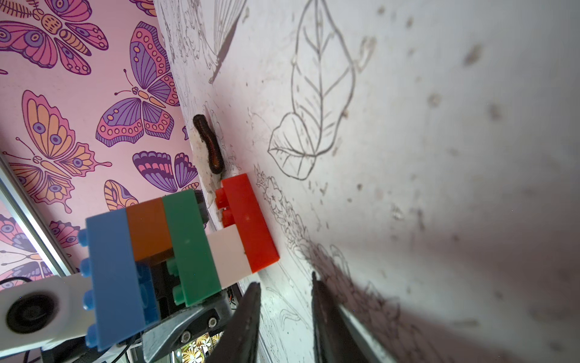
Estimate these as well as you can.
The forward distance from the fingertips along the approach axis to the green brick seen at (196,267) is 2.2 centimeters.
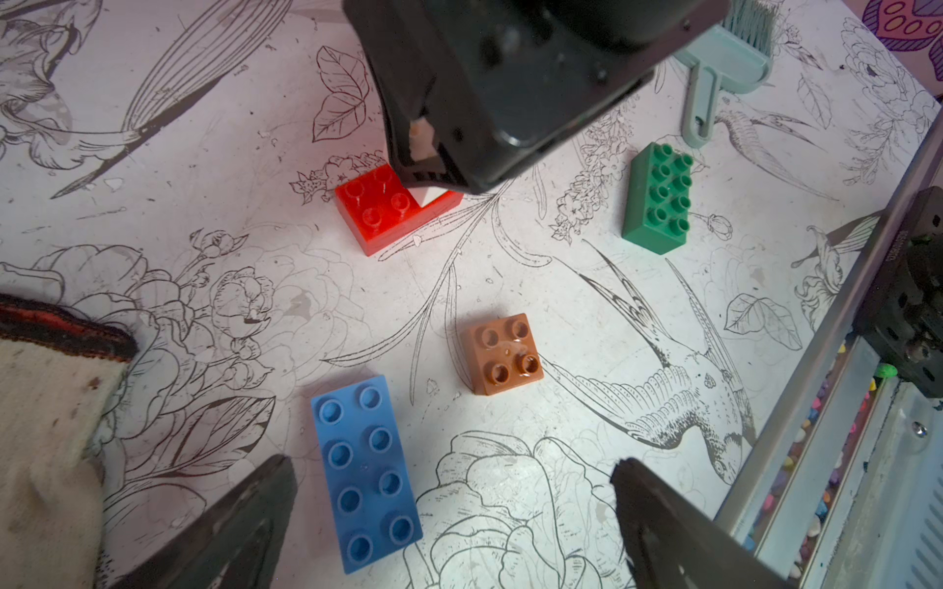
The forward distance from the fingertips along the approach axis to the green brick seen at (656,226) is 14.2 centimeters.
